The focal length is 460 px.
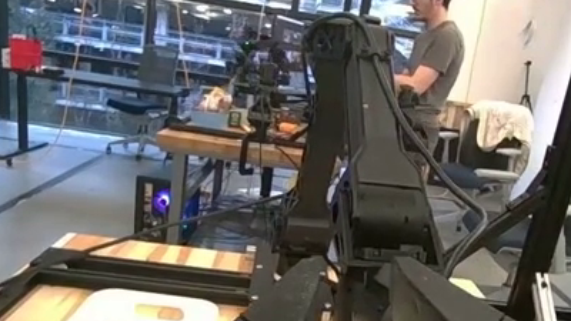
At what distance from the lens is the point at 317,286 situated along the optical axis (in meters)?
0.087

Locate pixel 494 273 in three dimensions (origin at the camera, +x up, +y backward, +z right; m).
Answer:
(-0.607, -2.375, 1.129)

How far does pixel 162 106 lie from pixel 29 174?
116.3 centimetres

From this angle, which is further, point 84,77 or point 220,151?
point 84,77

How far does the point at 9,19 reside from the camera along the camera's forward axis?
444.7 cm

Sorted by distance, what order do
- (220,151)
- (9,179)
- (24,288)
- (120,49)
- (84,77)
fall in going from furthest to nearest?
(120,49) → (84,77) → (9,179) → (220,151) → (24,288)

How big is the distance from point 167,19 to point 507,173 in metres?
3.169

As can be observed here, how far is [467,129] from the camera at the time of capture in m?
3.382

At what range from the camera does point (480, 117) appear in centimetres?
333.1

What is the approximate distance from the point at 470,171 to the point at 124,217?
2.388m

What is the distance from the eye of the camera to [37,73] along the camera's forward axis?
3.847 meters

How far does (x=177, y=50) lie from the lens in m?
4.319

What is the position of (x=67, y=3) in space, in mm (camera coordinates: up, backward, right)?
(1388, -4377, -1928)

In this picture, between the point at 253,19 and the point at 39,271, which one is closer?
the point at 39,271

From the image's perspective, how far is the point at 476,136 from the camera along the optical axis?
331.7 cm

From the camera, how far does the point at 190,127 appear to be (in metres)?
2.078

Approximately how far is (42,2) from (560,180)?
477.0 centimetres

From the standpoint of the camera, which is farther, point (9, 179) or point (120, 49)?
point (120, 49)

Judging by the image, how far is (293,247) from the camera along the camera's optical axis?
0.643 meters

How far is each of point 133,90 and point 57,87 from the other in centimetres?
100.1

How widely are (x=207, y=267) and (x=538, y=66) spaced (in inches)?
178.64

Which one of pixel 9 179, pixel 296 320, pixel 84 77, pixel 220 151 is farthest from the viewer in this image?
pixel 84 77

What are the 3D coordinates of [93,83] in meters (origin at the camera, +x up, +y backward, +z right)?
(0.629, -4.015, -1.582)
